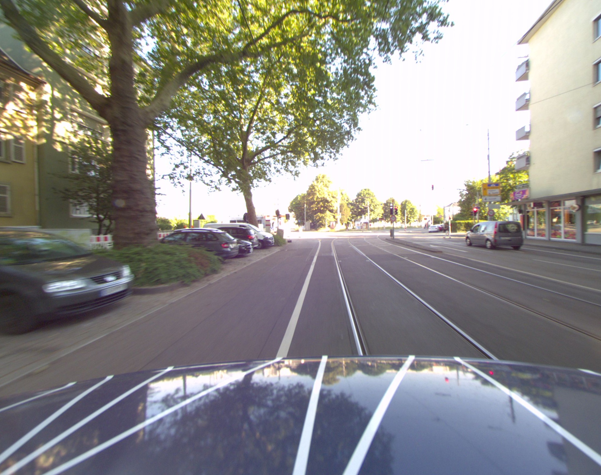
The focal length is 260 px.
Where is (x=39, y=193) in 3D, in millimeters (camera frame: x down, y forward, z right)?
(-2671, 16972, -15438)

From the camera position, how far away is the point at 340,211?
7071 cm

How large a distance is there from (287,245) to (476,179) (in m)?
39.1

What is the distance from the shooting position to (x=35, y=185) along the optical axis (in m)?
16.8

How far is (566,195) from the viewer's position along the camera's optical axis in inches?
637

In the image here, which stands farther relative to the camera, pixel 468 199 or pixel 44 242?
pixel 468 199

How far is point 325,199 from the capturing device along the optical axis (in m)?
65.5

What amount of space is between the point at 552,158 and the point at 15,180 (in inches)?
1383

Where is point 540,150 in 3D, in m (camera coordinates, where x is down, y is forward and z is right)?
(-7.02, 18.74, 19.60)

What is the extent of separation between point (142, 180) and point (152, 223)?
1.33 m

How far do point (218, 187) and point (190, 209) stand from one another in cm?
883

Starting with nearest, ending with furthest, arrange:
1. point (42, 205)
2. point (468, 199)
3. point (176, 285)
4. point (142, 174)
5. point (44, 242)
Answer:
1. point (44, 242)
2. point (176, 285)
3. point (142, 174)
4. point (42, 205)
5. point (468, 199)

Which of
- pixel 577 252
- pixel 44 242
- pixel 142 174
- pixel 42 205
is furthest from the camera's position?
pixel 42 205

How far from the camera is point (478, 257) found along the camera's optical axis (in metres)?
12.9

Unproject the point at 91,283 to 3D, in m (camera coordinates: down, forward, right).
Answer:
(0.80, 5.02, -3.67)

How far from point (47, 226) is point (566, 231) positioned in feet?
114

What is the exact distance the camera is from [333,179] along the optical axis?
223 ft

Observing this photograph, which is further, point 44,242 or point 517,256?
point 517,256

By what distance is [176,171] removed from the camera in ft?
65.8

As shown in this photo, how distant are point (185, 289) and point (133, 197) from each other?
3134 millimetres

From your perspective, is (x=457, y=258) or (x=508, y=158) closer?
(x=457, y=258)

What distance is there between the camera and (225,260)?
36.4 feet

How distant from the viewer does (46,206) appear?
1707cm
